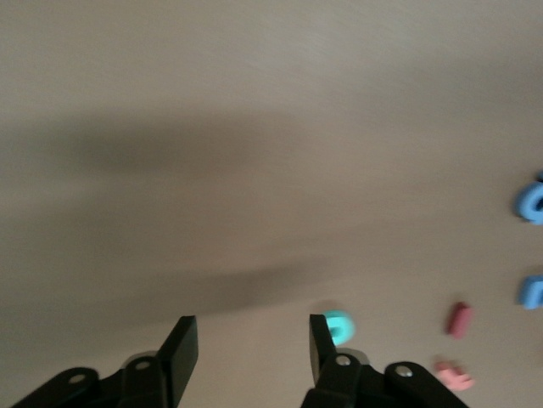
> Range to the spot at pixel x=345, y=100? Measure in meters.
About 0.179 m from the camera.
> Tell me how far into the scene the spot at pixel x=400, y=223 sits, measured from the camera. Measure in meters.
That's 0.210 m.
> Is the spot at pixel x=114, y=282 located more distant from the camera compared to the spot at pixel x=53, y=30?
Yep.
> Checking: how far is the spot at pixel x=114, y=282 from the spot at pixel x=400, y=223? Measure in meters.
Looks like 0.183 m.
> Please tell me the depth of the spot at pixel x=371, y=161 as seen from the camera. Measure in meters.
About 0.193 m from the camera.
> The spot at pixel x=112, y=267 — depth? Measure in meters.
Close to 0.198 m.
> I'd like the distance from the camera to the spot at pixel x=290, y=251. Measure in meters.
Estimated at 0.208 m.
